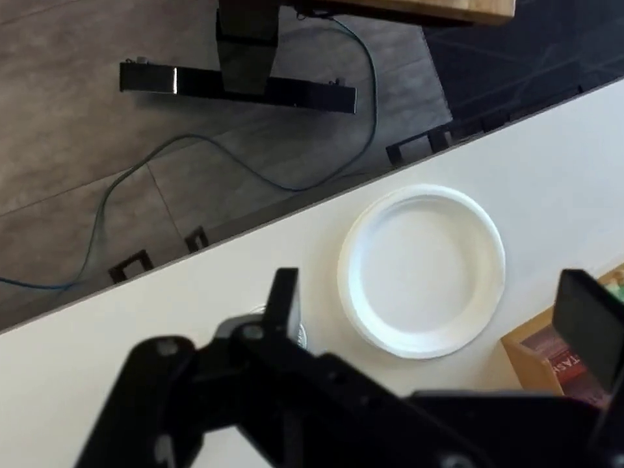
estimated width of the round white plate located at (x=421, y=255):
0.223 m
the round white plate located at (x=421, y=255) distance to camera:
0.620 m
